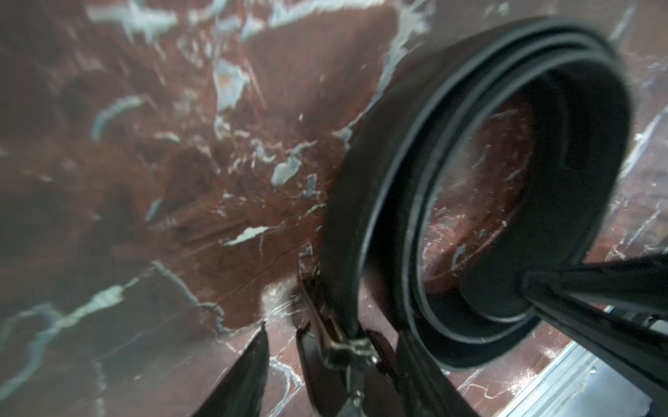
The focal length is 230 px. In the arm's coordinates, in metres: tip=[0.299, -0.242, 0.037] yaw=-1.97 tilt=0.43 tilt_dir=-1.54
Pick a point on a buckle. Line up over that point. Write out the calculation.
Buckle: pixel (347, 346)
Going straight down, the gripper lands at: (333, 339)
Offset right in the image ≈ -0.003 m
Offset up in the image ≈ 0.015 m (measured in the arm's xy plane; from this camera angle, the point appears below the landing spot)
Image right, in the arm's axes = (cos(yaw), sin(yaw)) = (cos(-1.97), sin(-1.97)) = (-0.389, -0.921)
Image up, in the arm's axes = (-sin(yaw), cos(yaw)) = (0.921, -0.389)
Move = offset right × image right + offset up × image up = -0.003 × (-0.389, -0.921) + 0.015 × (0.921, -0.389) = (0.015, -0.003) m
Target = tip + move = (0.299, -0.242) + (0.015, -0.003) = (0.314, -0.245) m
Distance to move = √(0.015² + (-0.003)²) = 0.015 m
Lined up already (within 0.02 m)? 0.015 < 0.02, so yes
